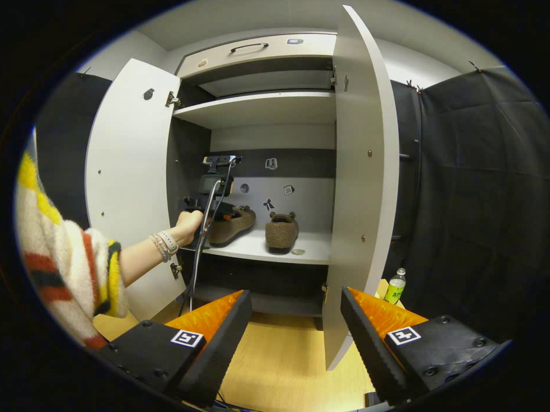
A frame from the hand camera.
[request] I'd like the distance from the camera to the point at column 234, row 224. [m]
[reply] About 0.527 meters
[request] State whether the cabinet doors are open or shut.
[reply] Open
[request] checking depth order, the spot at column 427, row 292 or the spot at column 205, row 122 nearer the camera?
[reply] The spot at column 205, row 122
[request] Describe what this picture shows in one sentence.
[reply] A fisheye view past two black and orange gripper jaws shows a white cabinet with a pair of brown shoes on a shelf, while a person's arm in a striped fuzzy sleeve reaches in holding a device with a cable.
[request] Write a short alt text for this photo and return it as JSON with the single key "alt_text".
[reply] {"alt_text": "Fisheye view of a white cabinet with brown shoes on a shelf, a person's arm reaching in, and gripper jaws in the foreground"}
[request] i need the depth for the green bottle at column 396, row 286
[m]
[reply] About 0.515 meters
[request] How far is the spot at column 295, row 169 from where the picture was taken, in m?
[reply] About 0.666 meters
